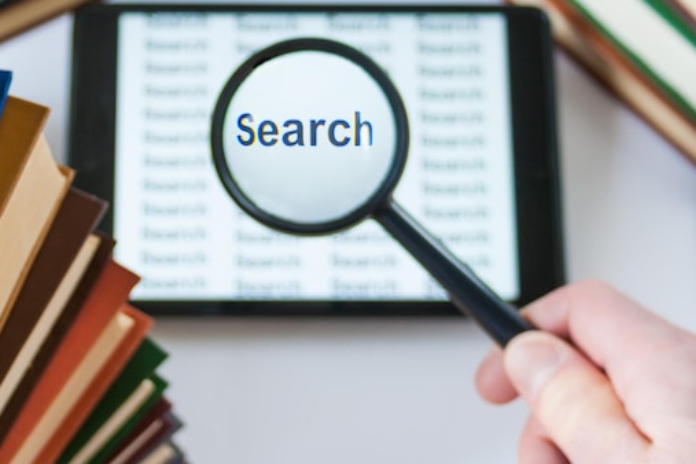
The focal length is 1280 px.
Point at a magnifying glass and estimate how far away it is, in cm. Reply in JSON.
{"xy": [334, 159], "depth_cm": 39.1}
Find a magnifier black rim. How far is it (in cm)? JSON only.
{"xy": [374, 74], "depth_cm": 39.8}
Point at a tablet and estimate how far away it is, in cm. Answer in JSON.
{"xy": [357, 264], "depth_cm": 60.5}
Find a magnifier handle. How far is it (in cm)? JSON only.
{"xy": [455, 276], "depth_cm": 39.9}
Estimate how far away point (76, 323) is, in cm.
44.3
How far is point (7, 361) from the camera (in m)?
0.407
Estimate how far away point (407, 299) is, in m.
0.603
